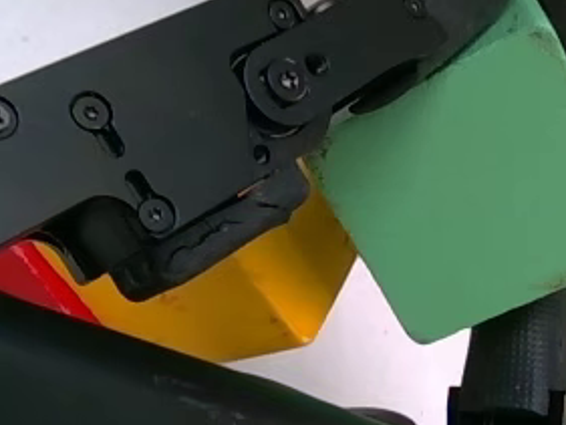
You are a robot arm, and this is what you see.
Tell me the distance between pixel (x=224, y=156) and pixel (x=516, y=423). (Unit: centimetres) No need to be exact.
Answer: Around 7 cm.
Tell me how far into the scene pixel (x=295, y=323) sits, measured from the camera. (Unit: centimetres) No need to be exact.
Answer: 16 cm from the camera.
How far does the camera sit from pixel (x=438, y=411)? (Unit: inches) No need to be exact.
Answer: Estimated at 15 in.
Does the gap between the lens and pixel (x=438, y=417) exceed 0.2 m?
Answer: yes
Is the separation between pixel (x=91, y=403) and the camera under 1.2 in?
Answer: no
